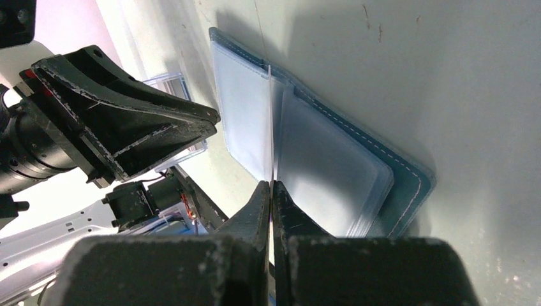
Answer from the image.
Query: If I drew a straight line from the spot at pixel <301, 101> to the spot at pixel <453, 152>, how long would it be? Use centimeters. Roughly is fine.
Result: Around 7 cm, point to point.
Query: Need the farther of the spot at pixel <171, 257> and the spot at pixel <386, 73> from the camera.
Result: The spot at pixel <386, 73>.
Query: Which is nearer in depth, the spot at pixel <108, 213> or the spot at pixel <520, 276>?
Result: It looks like the spot at pixel <520, 276> is nearer.
